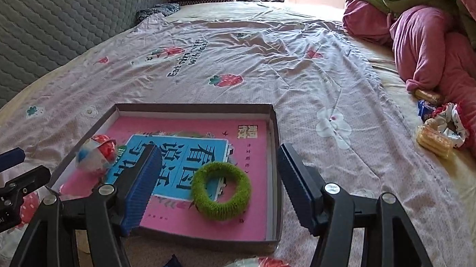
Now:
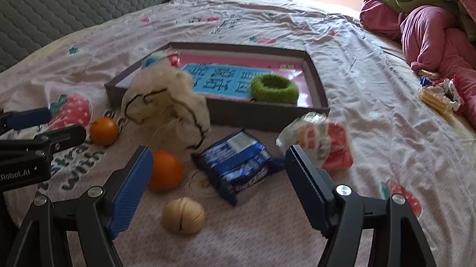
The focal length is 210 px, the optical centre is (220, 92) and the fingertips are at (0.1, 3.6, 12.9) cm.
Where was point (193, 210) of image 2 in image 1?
out of view
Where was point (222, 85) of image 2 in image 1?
[163, 177]
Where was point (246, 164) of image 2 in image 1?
out of view
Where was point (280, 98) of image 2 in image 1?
[220, 215]
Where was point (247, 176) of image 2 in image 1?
out of view
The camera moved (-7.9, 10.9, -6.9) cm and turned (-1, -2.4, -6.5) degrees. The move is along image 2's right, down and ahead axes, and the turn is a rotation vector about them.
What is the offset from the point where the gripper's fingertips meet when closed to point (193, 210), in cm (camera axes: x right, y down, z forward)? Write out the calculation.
In image 1: out of view, so can't triangulate
Depth ≈ 13.6 cm
Right of the camera ≈ -2.0 cm
Down from the camera ≈ 8.7 cm
Offset = (right, down, depth) - fingertips = (-2.0, 8.7, 13.6) - (0.1, 3.6, 12.9) = (-2.1, 5.1, 0.7) cm
Between the fingers? no
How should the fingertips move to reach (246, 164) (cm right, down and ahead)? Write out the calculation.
In image 1: out of view, so can't triangulate
Depth ≈ 17.2 cm
Right of the camera ≈ 2.2 cm
Down from the camera ≈ 6.1 cm
Offset = (right, down, depth) - fingertips = (2.2, 6.1, 17.2) - (0.1, 3.6, 12.9) = (2.1, 2.5, 4.3) cm
Between the fingers? no
